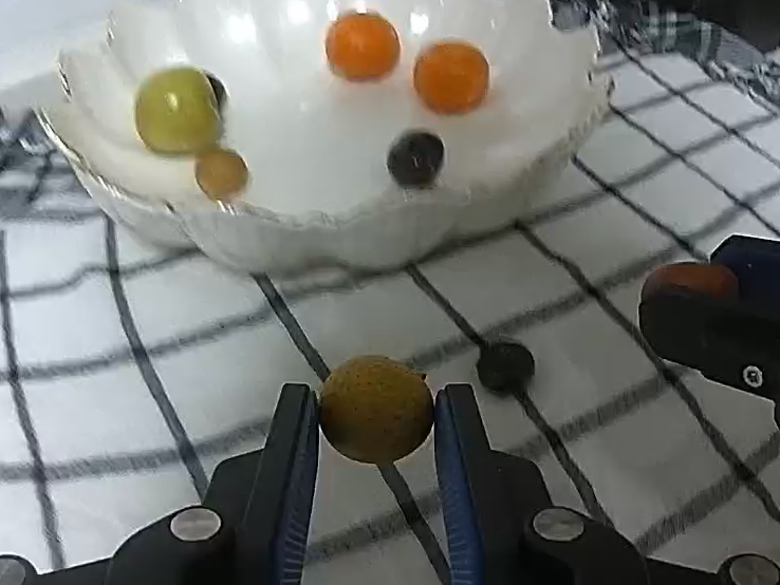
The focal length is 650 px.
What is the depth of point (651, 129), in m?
0.380
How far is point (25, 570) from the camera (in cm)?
6.3
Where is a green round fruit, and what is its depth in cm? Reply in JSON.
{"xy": [173, 110], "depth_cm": 32.7}
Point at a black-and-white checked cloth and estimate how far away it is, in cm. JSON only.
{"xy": [44, 366], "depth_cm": 25.2}
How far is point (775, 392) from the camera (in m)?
0.110
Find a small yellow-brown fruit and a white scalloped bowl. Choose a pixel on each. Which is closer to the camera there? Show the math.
Small yellow-brown fruit: pixel (376, 409), depth ≈ 11.9 cm
White scalloped bowl: pixel (326, 113), depth ≈ 38.3 cm
Compare the depths: 11.9 < 38.3
Answer: small yellow-brown fruit
